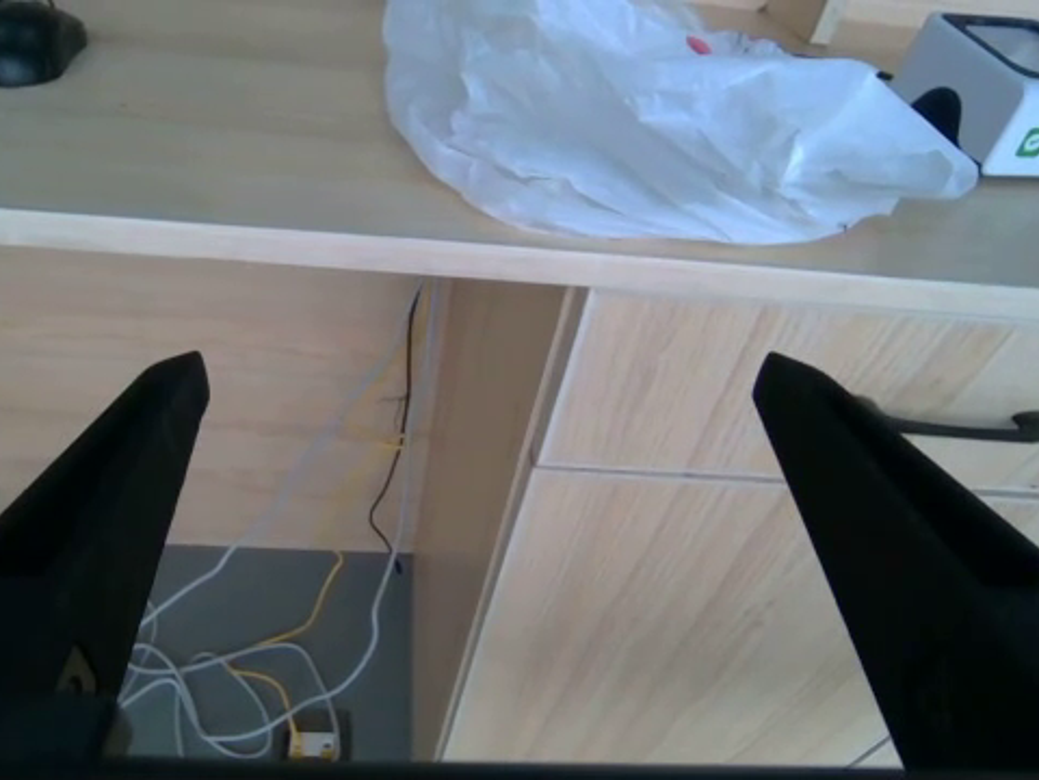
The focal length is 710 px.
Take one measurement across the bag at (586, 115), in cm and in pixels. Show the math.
True size ≈ 25.9 cm
Edge pixels: (386, 104), (947, 137)
Size in pixels = sqrt((947 - 386)^2 + (137 - 104)^2) = 562 px
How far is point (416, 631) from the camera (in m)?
1.07
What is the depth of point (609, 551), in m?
0.47
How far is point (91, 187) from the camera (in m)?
0.32
